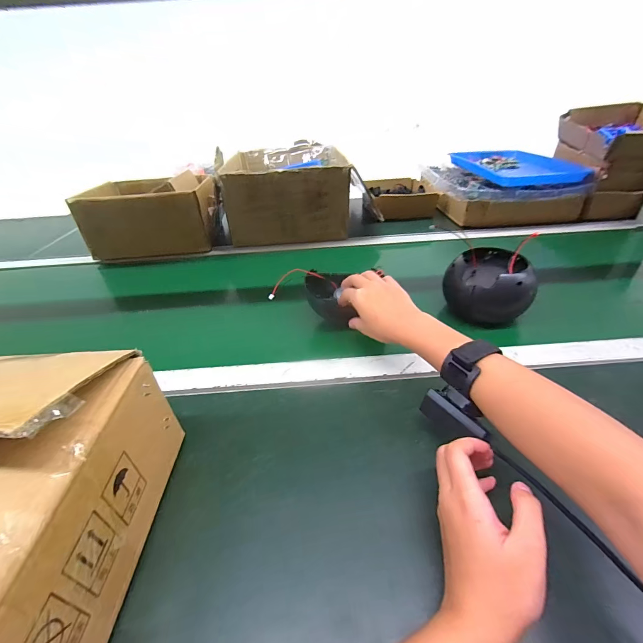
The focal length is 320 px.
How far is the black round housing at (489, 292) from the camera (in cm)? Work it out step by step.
Opposite edges: (442, 287), (538, 287)
Real span ≈ 15.5 cm
Span in the image = 538 - 442 = 96 px
Depth = focal length × real span / span in the image = 320 × 15.5 / 96 = 51.7 cm
